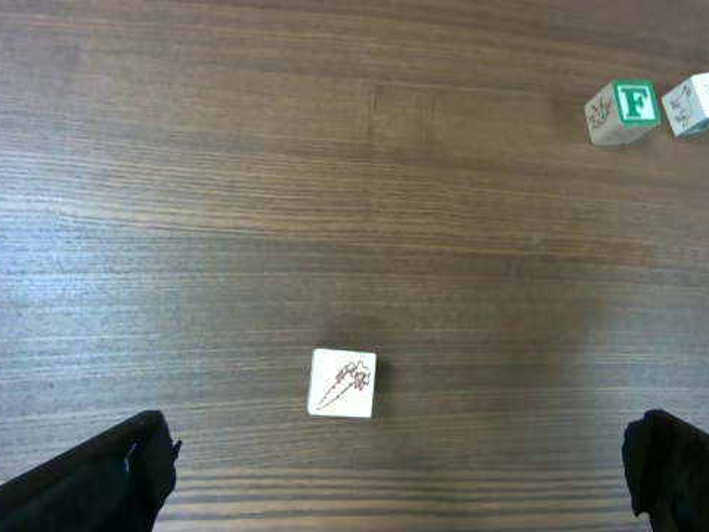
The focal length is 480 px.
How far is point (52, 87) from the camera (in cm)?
24.9
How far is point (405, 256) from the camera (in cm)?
27.3
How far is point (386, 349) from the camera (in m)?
0.261
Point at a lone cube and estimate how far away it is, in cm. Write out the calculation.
Pixel: (343, 383)
Edges: (339, 416), (344, 350)
Size in pixels = sqrt((344 - 339)^2 + (416 - 350)^2) = 66 px
Physical size ≈ 3.0 cm
Depth = focal length * physical size / size in pixels = 480 * 3.0 / 66 = 21.8 cm
